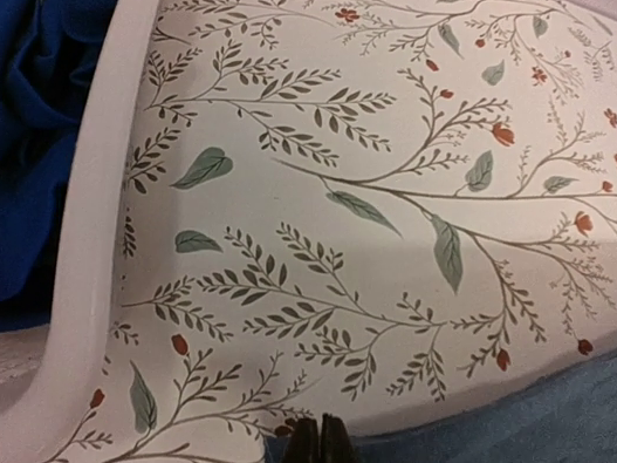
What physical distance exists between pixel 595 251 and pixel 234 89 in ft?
0.769

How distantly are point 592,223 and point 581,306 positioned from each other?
0.181 feet

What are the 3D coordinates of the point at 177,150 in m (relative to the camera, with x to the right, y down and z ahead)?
(-0.069, -0.042, 0.200)

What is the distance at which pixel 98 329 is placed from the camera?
0.073m

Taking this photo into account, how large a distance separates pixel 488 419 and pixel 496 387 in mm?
17

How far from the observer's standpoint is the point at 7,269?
0.380ft

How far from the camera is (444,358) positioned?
6.88 inches

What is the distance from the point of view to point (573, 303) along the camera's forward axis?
18.7 cm

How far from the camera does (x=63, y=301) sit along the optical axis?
7.3 centimetres

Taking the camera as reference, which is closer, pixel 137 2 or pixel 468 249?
pixel 137 2

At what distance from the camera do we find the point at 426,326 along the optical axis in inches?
7.05

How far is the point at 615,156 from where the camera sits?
22.3 centimetres

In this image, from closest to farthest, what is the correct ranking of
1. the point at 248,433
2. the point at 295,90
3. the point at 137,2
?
the point at 137,2
the point at 248,433
the point at 295,90

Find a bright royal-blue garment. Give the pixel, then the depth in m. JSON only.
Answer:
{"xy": [5, 107], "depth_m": 0.118}

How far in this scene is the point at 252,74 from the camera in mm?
219

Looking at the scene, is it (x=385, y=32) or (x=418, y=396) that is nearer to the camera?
(x=418, y=396)

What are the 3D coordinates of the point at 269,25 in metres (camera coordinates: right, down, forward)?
(-0.025, -0.132, 0.233)

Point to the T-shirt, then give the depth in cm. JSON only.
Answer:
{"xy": [555, 448], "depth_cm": 15.8}

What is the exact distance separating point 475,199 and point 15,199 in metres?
0.220
